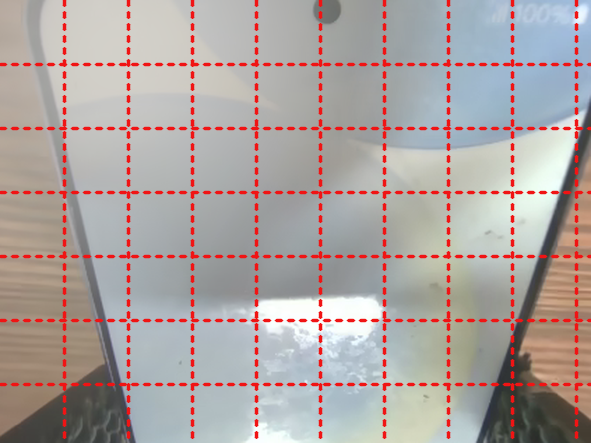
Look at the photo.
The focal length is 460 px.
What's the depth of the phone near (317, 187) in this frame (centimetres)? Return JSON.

{"estimate_cm": 6.7}

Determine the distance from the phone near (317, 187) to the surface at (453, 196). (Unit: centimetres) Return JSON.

{"estimate_cm": 2.0}

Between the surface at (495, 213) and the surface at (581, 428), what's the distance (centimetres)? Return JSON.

{"estimate_cm": 3.4}

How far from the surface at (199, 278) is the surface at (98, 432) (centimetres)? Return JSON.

{"estimate_cm": 3.8}

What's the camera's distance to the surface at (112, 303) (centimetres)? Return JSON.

{"estimate_cm": 7.7}

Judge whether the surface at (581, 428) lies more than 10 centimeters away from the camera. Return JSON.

{"estimate": false}

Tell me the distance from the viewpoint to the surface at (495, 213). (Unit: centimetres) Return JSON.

{"estimate_cm": 6.8}

